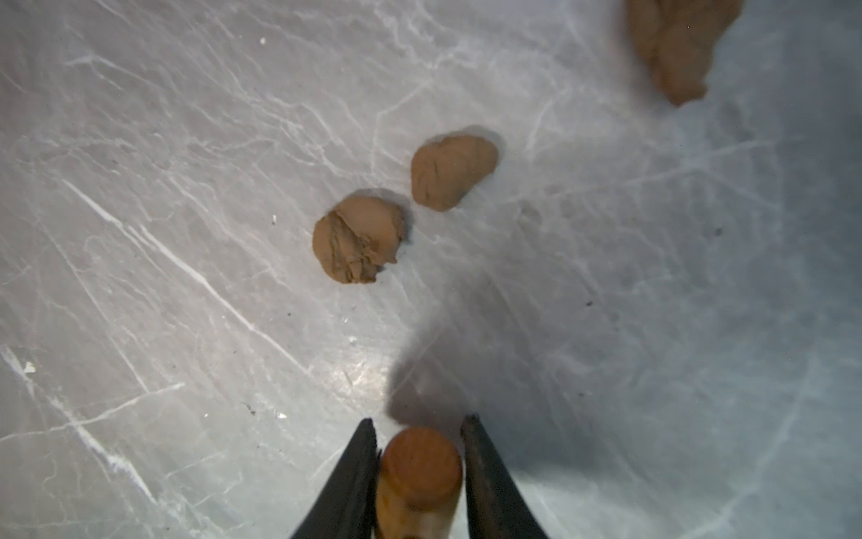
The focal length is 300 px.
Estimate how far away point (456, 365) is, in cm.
9.8
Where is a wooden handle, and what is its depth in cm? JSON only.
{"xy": [420, 465], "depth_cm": 7.5}
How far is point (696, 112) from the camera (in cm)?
7.5
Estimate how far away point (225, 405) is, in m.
0.12
